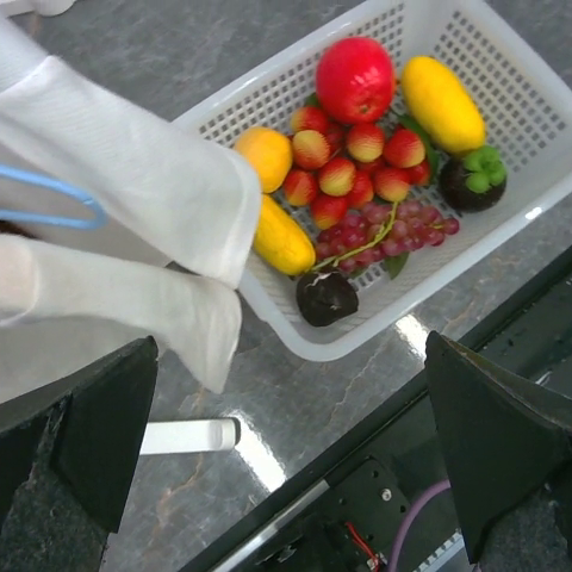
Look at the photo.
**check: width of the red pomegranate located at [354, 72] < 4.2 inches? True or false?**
true

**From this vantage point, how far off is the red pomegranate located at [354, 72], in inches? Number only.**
16.9

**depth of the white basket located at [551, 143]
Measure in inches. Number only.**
17.9

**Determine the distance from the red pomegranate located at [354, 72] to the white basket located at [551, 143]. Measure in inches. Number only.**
8.1

